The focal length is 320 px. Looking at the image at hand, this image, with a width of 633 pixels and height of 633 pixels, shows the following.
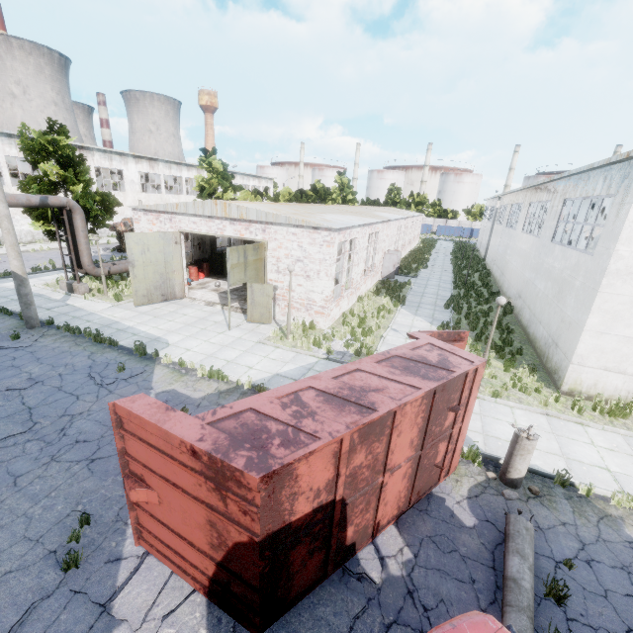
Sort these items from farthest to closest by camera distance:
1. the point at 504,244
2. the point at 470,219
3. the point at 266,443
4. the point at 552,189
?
the point at 470,219 → the point at 504,244 → the point at 552,189 → the point at 266,443

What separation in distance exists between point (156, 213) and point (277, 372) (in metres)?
12.6

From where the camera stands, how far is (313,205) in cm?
2491

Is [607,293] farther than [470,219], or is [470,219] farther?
[470,219]

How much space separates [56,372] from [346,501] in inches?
436

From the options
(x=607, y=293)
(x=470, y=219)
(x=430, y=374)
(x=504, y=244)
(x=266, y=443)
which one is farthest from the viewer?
(x=470, y=219)

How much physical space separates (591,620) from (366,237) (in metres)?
18.2

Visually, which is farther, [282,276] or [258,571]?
[282,276]

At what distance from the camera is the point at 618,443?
934 centimetres

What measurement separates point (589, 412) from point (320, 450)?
1137 cm

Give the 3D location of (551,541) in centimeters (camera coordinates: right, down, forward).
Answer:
(475, 455, 639)

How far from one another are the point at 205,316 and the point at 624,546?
16443 mm

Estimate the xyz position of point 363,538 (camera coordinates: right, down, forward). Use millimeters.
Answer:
(880, 4160, 5930)

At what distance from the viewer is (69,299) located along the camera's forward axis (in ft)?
58.1

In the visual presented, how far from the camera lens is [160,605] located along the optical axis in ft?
16.2

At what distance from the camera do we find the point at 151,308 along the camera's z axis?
1728cm

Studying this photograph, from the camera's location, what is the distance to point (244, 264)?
48.7ft

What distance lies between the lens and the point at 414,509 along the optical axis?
6855mm

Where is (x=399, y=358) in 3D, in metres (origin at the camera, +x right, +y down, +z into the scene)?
(1.75, 0.89, 6.69)

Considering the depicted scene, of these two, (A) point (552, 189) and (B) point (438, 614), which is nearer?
(B) point (438, 614)

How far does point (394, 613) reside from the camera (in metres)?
5.09

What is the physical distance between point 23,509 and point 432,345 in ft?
30.1

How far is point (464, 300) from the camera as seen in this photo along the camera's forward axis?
2272 centimetres
